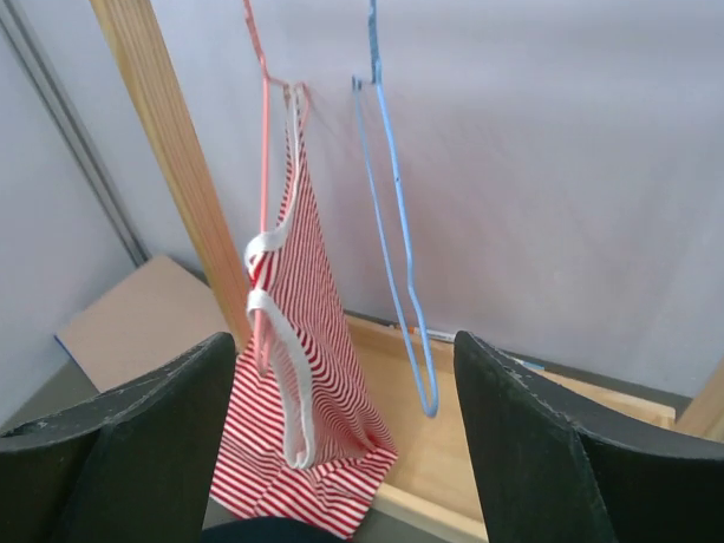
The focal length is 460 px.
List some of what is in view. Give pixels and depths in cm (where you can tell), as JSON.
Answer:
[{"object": "pink wire hanger", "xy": [265, 133]}, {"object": "wooden rack", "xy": [167, 145], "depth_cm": 43.3}, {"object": "thin light-blue wire hanger", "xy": [429, 403]}]

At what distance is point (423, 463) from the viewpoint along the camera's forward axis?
0.589 m

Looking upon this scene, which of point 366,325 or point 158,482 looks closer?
point 158,482

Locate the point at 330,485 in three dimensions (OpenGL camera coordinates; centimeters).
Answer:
(-3.7, -25.2, -53.6)

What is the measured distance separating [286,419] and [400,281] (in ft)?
1.267

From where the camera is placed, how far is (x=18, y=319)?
2.470 ft

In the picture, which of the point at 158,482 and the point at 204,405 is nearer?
the point at 158,482

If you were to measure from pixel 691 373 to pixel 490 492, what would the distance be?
0.643 meters

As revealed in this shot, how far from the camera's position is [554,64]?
0.436 metres

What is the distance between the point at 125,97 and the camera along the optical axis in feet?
2.232

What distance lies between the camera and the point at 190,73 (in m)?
0.606

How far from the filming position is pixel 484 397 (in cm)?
11.6

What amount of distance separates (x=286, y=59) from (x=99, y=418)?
1.762 feet

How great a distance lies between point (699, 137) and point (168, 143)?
494 millimetres

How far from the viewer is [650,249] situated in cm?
51.7

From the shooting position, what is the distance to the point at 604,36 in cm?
40.6

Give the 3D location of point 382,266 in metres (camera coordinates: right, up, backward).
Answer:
(0.030, 0.008, -0.704)

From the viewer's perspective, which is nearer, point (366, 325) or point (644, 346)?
point (644, 346)
